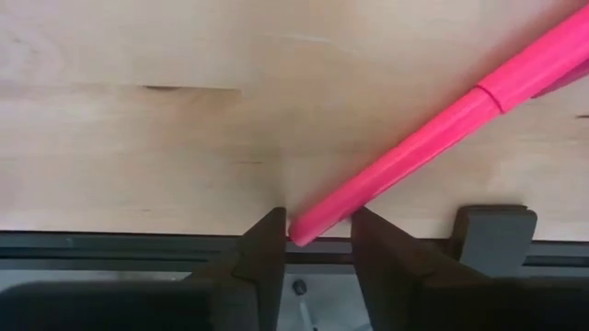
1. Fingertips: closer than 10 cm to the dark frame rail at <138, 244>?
yes
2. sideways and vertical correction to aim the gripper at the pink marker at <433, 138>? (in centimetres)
3.0 cm to the right and 3.3 cm up
